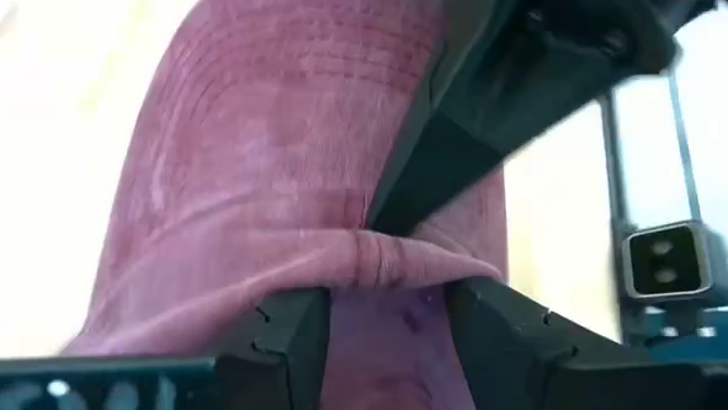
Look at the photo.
The z-distance from the camera to point (x=582, y=283) is 10.9 inches.
Along the camera's viewing axis, point (x=538, y=356) is 2.5 inches out.
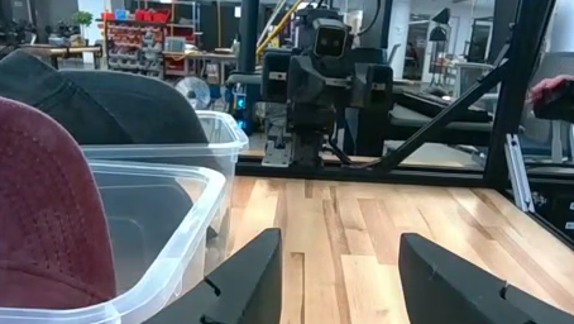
The z-distance from the camera to point (x=25, y=134) is 7.8 inches.
Along the camera's viewing axis, point (x=287, y=125) is 27.9 inches out.
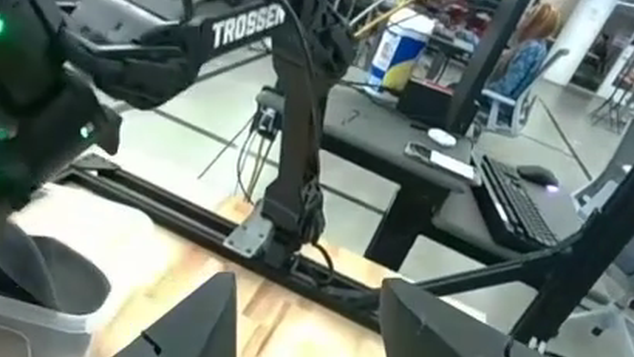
The z-distance from the camera to point (x=81, y=329) is 16.7 inches.
Along the camera's viewing axis, point (x=407, y=320) is 3.6 inches out.
